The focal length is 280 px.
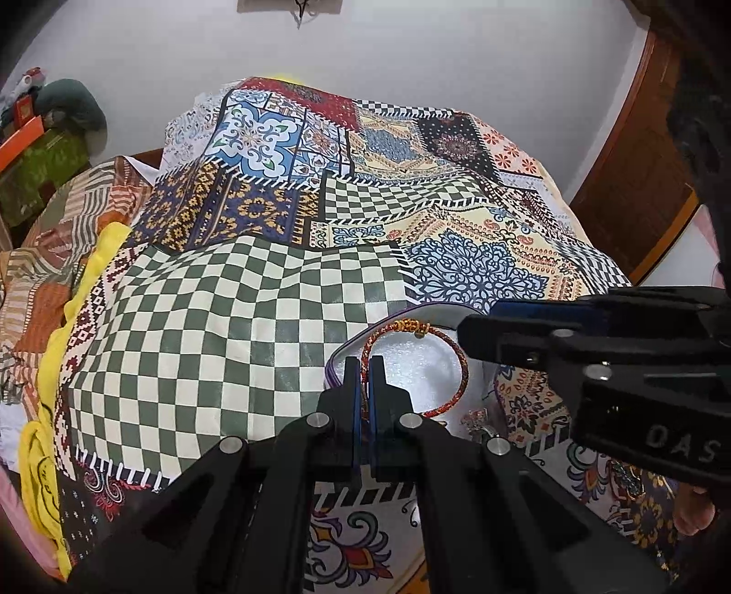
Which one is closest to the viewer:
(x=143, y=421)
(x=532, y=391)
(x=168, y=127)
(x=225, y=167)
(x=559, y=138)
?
(x=143, y=421)

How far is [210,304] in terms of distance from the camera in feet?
0.506

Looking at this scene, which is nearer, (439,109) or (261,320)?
(261,320)

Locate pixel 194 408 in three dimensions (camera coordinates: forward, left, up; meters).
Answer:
(0.118, 0.090, -0.059)

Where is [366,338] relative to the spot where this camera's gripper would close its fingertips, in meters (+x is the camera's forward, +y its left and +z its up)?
(0.016, 0.000, 0.012)

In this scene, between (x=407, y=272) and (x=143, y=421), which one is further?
(x=407, y=272)

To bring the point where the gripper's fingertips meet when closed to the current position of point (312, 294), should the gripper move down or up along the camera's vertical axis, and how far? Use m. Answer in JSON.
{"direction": "up", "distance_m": 0.035}

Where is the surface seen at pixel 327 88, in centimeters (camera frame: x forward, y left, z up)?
(96.1, 16.7, 88.2)

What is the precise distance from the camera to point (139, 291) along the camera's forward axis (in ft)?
0.498

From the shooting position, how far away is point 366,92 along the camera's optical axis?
101.0 centimetres

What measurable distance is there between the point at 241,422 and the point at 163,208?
0.894ft

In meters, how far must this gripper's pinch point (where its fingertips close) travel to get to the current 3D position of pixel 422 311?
0.049

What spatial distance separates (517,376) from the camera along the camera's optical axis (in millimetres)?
167

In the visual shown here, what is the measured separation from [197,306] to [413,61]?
1.314 meters

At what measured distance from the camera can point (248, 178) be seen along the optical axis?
29.0 centimetres

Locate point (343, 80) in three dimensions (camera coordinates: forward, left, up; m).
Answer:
(0.941, 0.100, 0.915)

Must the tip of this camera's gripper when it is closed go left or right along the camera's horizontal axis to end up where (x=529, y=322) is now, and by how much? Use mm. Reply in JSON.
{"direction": "right", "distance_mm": 55}

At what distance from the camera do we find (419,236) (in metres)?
0.236

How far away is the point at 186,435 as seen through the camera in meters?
0.110

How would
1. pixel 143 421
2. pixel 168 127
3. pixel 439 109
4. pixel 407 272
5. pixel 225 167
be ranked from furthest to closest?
pixel 439 109 → pixel 168 127 → pixel 225 167 → pixel 407 272 → pixel 143 421

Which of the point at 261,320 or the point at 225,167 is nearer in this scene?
the point at 261,320

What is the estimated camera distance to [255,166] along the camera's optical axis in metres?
0.299

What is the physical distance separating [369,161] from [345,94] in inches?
35.13

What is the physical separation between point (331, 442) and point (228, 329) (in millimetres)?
109

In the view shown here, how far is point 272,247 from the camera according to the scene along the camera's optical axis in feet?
0.710

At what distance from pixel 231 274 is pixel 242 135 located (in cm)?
23.3

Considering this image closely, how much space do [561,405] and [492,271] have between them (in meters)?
0.121
